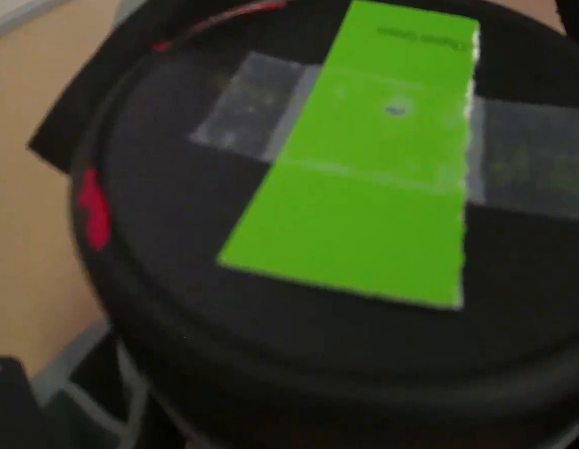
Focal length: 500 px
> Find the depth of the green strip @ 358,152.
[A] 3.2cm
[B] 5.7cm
B
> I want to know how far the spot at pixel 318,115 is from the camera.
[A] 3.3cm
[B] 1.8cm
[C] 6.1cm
C
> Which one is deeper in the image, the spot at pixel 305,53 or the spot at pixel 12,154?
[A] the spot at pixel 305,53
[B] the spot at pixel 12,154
B
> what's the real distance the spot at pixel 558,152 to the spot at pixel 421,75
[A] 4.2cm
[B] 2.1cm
B
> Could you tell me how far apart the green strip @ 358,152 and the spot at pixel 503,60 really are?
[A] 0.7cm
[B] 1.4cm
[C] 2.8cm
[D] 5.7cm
C
